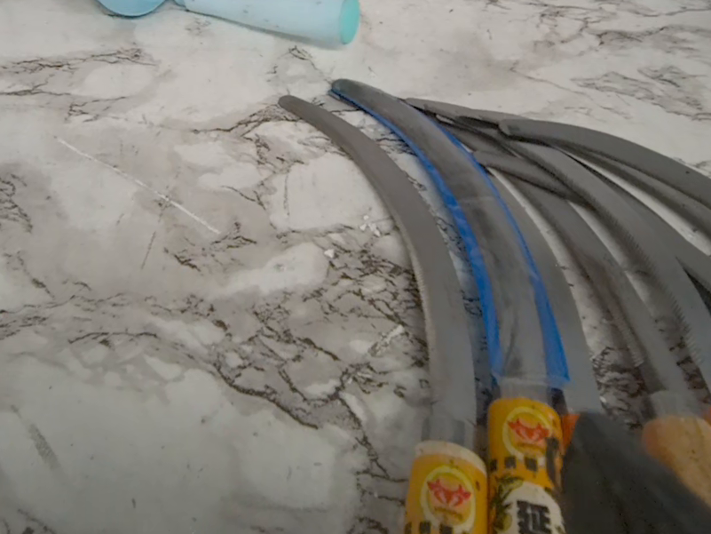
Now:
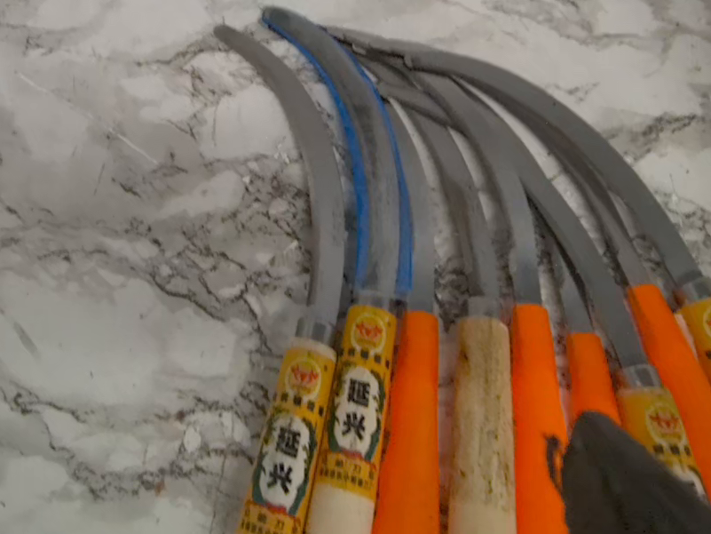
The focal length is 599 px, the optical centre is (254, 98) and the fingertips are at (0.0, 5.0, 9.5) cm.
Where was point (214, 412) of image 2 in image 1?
out of view
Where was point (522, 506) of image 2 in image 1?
out of view
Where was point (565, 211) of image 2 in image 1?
out of view
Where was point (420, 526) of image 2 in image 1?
out of view
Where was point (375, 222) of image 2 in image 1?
[503, 299]
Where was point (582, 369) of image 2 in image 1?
out of view
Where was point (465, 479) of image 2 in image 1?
out of view
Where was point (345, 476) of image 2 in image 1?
out of view
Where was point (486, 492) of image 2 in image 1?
out of view
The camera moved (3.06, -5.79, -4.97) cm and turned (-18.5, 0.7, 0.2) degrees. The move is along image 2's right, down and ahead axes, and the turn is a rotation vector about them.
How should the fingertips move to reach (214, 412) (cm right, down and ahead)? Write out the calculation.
Same point in image 1: out of view, so can't triangulate
Depth by eye ≈ 24.3 cm
Right of the camera ≈ -1.6 cm
Down from the camera ≈ 11.9 cm
From the fingertips = (right, down, depth) - fingertips = (-1.6, 11.9, 24.3) - (0.0, 5.0, 9.5) = (-1.6, 6.9, 14.8) cm
Would closing now pinch that exact spot? no
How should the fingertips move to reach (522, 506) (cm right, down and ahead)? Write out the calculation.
Same point in image 1: out of view, so can't triangulate
Depth by eye ≈ 22.1 cm
Right of the camera ≈ 9.9 cm
Down from the camera ≈ 14.1 cm
From the fingertips = (right, down, depth) - fingertips = (9.9, 14.1, 22.1) - (0.0, 5.0, 9.5) = (9.9, 9.1, 12.6) cm
Would closing now pinch that exact spot? no
